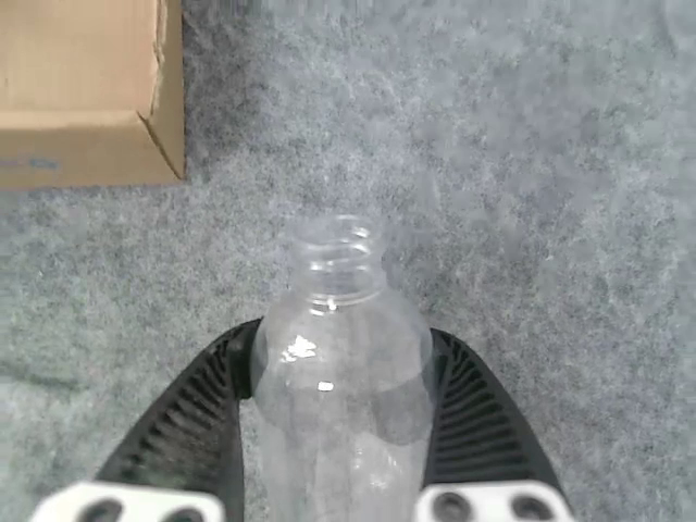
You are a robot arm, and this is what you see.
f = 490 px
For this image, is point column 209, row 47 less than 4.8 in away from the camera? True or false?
false
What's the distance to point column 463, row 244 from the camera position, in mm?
Looks like 211 mm.
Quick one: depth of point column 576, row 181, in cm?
Maybe 22.4 cm.
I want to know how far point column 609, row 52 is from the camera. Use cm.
24.1 cm or so.
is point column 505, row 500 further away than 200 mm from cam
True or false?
false
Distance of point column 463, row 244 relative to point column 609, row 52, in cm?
Around 12.6 cm.
